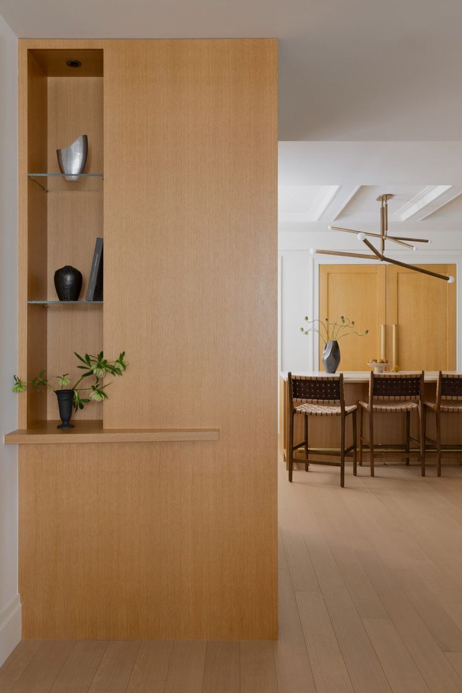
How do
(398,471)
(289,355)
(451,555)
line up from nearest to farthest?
(451,555), (398,471), (289,355)

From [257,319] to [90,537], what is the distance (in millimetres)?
1176

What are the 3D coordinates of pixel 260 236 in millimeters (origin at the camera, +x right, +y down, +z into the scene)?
(128, -473, 2430)

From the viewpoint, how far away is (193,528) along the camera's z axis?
8.00ft

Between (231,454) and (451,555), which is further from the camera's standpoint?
(451,555)

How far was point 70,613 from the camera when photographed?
2426mm

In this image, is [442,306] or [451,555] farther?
[442,306]

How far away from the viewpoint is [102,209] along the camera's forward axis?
8.69 feet

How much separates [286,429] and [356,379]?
0.86 metres

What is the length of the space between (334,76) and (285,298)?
506cm

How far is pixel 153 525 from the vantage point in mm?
2436

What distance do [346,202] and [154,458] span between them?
4.30 m

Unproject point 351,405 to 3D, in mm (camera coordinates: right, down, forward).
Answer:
(1195, 580, 5598)

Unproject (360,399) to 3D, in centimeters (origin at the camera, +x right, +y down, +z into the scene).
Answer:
(129, 53, 562)

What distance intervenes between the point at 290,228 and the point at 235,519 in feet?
17.7

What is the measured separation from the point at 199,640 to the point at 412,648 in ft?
2.94

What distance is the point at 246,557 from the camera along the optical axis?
2.44m

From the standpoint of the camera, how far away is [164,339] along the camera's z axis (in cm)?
245

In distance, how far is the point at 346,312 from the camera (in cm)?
782

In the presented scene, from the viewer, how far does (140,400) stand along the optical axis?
245 centimetres

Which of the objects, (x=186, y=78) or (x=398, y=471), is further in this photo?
(x=398, y=471)

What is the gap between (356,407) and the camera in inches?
204

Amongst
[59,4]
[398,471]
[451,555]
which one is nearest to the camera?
[59,4]
